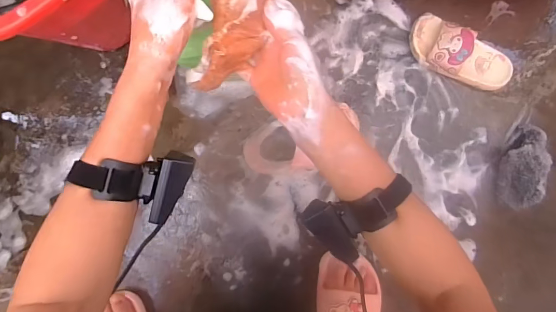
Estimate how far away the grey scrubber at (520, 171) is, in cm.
60.2
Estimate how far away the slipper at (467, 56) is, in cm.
61.2
